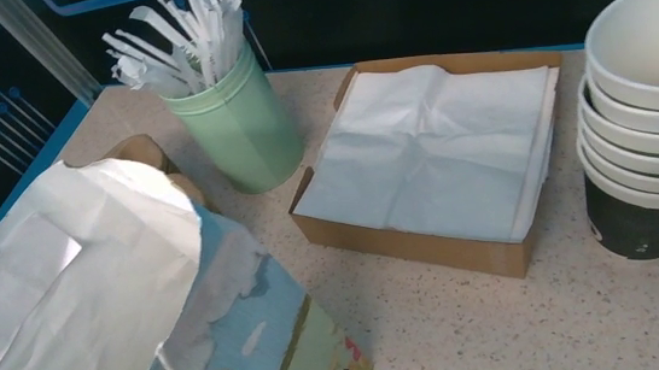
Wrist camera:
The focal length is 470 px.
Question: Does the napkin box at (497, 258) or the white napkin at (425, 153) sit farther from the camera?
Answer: The white napkin.

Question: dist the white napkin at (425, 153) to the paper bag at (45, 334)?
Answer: 0.344 m.

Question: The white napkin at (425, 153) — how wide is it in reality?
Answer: 0.193 m.

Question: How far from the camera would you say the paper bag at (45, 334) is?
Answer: 0.288 m.

